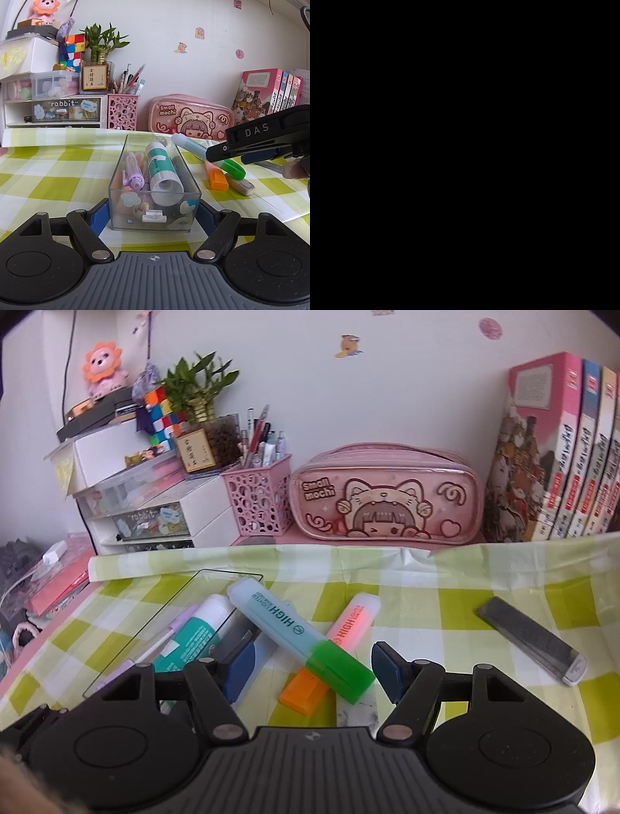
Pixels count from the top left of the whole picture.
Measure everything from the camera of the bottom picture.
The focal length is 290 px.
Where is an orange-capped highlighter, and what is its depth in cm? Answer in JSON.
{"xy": [306, 691], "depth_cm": 17.3}
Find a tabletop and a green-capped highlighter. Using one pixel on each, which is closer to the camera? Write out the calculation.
Tabletop: at (445, 620), depth ≈ 22.0 cm
Green-capped highlighter: at (299, 639), depth ≈ 17.6 cm
Compare the depths: 17.6 < 22.0
Closer: green-capped highlighter
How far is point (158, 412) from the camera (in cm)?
33.6
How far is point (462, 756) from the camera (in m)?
0.043
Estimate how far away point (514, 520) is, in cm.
23.3
